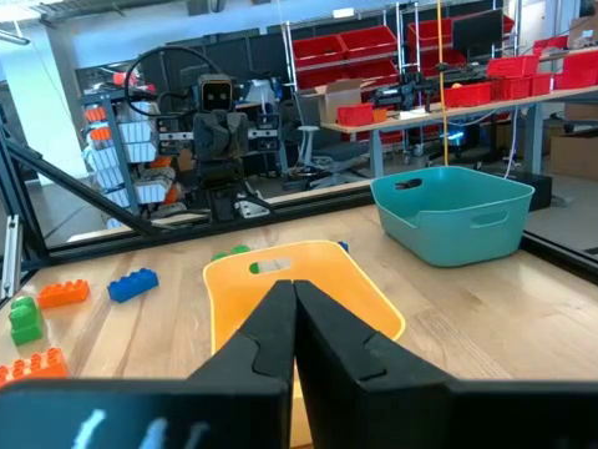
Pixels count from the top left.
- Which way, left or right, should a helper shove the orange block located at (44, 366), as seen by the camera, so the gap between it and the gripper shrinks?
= right
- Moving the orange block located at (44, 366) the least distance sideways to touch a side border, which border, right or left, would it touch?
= left
